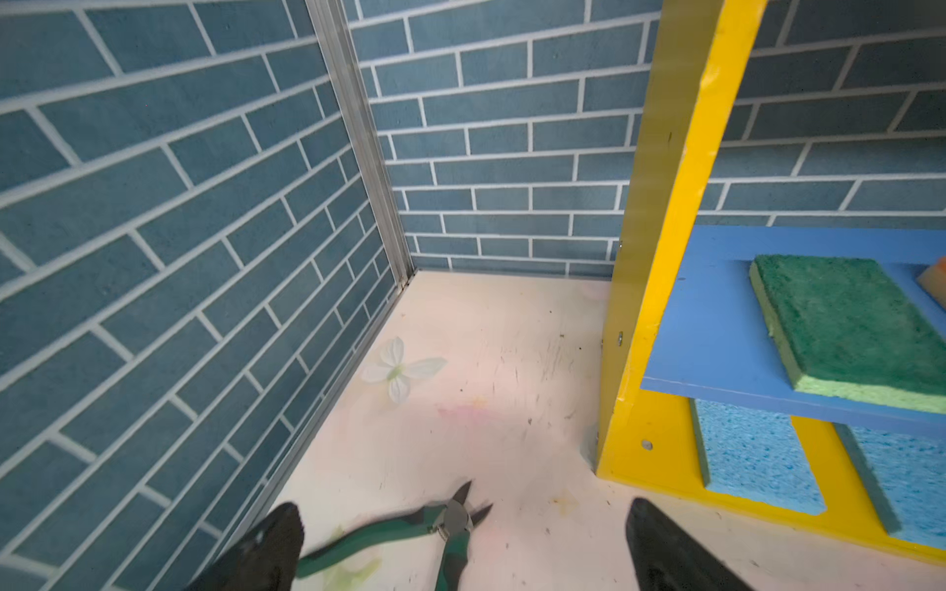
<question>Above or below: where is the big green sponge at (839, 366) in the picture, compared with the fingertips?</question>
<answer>In the picture, the big green sponge at (839, 366) is above the fingertips.</answer>
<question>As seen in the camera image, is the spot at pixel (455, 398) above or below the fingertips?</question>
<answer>The spot at pixel (455, 398) appears above the fingertips in the camera image.</answer>
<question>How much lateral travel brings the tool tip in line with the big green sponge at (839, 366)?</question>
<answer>The sideways correction needed to align the end effector with the big green sponge is 213 millimeters to the right.</answer>
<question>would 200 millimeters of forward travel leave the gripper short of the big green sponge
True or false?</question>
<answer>false</answer>
